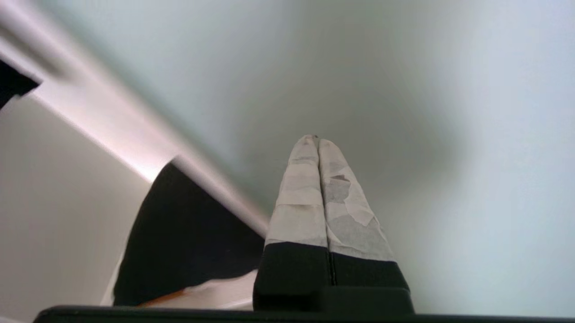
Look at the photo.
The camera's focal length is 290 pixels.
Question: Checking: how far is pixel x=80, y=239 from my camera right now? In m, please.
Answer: 0.742 m

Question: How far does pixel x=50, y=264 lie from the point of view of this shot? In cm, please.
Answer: 67.3 cm

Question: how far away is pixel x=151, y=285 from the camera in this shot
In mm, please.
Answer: 554 mm

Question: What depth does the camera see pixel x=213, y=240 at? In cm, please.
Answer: 52.8 cm

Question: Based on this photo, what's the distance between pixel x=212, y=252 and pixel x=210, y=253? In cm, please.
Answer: 0.3 cm

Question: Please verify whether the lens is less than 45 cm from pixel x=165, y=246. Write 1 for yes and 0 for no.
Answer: 0

